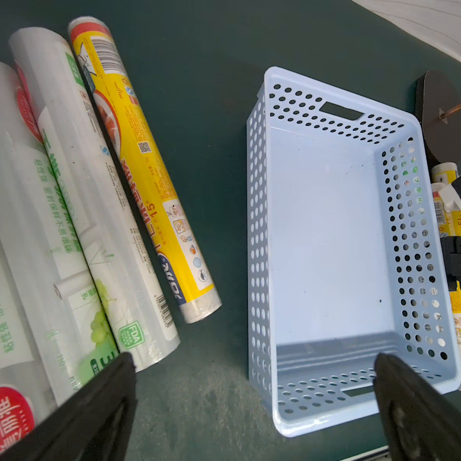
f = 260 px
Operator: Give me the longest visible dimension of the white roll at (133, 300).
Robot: 29.7 centimetres.
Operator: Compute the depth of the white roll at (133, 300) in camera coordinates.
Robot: 21.7 centimetres.
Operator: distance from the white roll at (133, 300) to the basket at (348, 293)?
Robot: 27.4 centimetres.
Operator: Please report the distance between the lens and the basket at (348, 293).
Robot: 36.2 centimetres.
